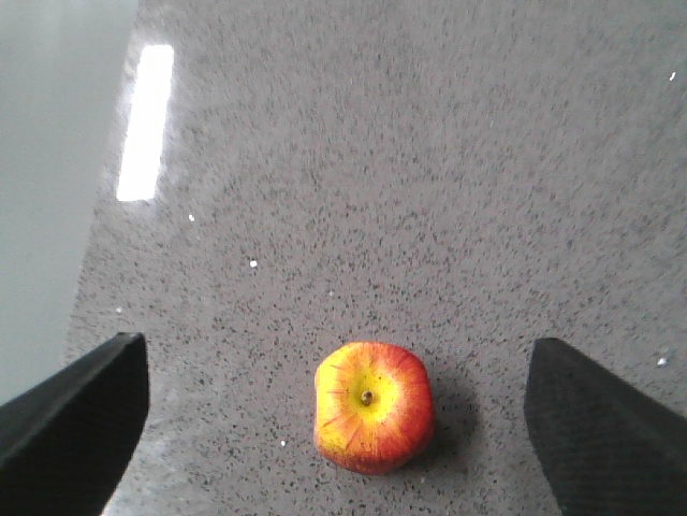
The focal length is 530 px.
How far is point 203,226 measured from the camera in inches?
16.16

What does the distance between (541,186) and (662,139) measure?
0.368ft

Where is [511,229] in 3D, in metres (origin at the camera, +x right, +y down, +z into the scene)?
(0.126, -0.009, 0.394)

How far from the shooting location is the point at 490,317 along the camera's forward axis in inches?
14.20

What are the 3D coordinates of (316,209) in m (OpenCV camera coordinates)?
(-0.020, -0.025, 0.412)

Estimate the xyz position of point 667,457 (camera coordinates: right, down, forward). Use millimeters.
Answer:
(44, 29, 71)

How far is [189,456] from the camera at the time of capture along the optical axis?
0.326m

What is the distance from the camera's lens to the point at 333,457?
278 mm

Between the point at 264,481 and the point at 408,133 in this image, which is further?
the point at 408,133

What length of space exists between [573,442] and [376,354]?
0.643ft

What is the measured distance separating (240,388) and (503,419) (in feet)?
0.547

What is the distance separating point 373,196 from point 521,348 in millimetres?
156

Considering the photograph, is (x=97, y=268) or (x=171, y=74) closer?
(x=97, y=268)

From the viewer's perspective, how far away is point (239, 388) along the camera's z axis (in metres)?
0.345

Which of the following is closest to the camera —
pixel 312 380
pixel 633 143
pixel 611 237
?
pixel 312 380

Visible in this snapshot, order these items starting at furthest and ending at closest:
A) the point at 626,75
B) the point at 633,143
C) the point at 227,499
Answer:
the point at 626,75 > the point at 633,143 > the point at 227,499

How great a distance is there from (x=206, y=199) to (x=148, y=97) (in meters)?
0.134

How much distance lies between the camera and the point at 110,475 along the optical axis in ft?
0.326

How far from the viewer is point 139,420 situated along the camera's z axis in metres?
0.110

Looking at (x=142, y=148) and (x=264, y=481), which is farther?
(x=142, y=148)

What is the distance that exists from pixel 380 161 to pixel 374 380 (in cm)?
20.5

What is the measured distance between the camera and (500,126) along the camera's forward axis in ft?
1.456

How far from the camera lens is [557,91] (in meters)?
0.460
